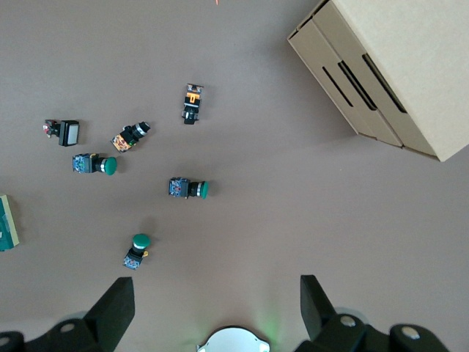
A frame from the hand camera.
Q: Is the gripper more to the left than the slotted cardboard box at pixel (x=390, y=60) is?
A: yes
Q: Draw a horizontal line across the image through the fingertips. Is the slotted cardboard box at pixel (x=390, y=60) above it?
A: yes
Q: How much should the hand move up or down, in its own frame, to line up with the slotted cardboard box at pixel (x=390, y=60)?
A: up by 17.2 cm
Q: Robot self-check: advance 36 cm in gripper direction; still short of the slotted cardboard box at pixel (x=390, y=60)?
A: no
